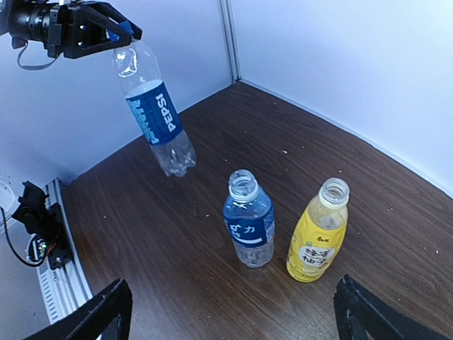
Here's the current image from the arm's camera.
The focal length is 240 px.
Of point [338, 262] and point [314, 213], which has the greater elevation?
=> point [314, 213]
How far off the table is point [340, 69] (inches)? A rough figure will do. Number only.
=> 6
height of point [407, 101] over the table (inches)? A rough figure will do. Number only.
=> 6
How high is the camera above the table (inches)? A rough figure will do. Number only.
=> 16
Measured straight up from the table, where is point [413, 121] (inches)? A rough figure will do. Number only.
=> 4
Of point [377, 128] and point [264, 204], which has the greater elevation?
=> point [264, 204]
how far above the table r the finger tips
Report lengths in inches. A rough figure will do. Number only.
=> 12
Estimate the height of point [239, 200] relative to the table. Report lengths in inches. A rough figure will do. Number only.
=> 7
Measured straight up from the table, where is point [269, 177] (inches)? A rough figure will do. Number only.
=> 0
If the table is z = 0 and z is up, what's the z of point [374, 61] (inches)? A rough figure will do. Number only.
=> 8
